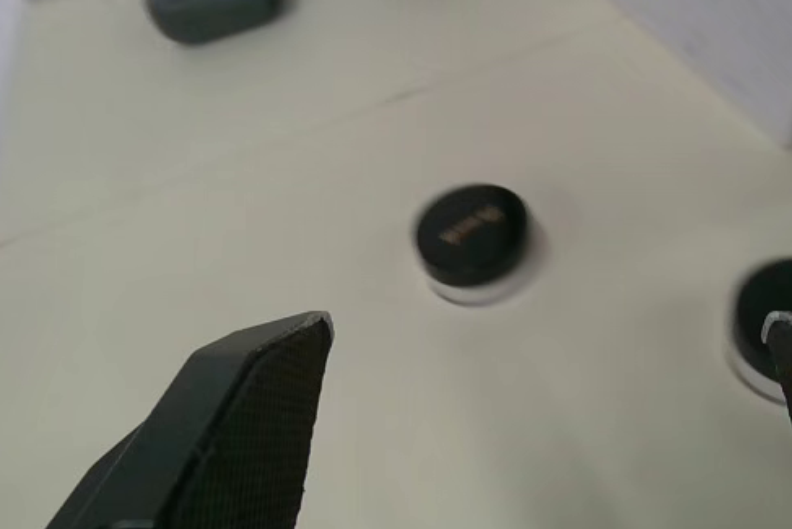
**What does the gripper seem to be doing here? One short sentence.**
It seems to be moving over a table to pick up a small round container.

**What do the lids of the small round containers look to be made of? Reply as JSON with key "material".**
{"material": "plastic"}

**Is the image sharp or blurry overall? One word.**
Blurry

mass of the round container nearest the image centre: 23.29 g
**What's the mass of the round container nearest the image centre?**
23.29 g

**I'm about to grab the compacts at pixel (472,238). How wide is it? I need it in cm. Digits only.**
5.1

